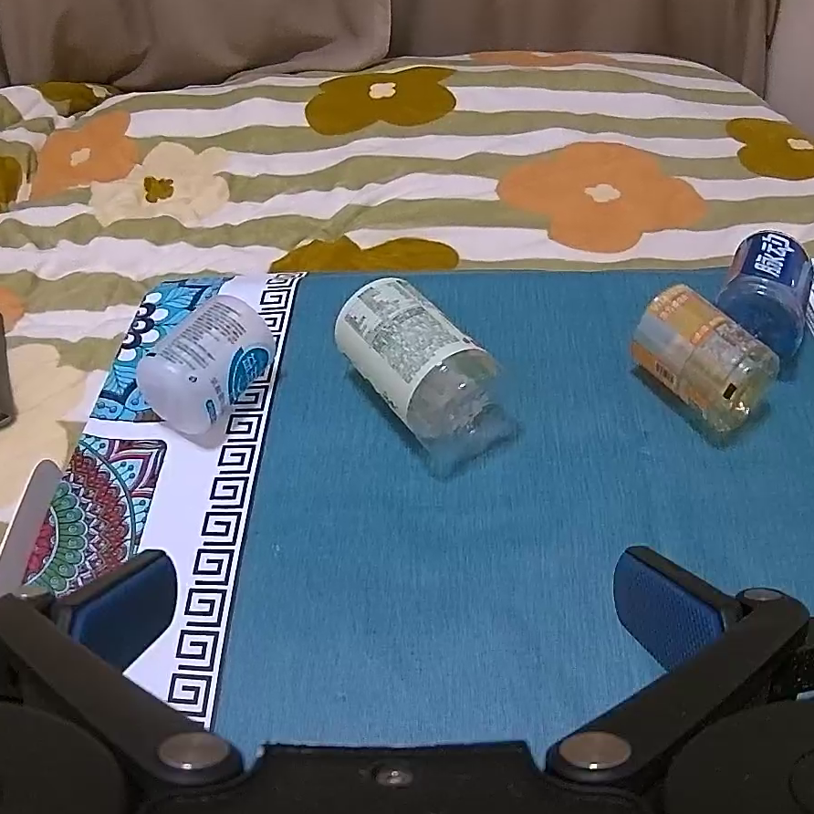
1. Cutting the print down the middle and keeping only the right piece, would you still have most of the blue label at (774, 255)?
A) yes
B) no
A)
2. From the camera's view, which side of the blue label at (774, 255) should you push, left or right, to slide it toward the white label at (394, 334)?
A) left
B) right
B)
